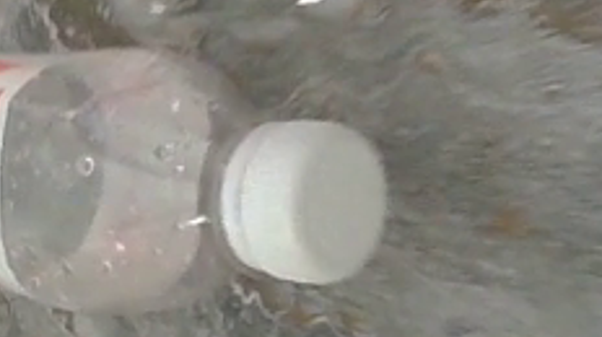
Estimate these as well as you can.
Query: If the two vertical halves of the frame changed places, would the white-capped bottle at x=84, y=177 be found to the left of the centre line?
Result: No.
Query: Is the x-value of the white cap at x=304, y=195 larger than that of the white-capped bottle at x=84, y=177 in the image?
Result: Yes.
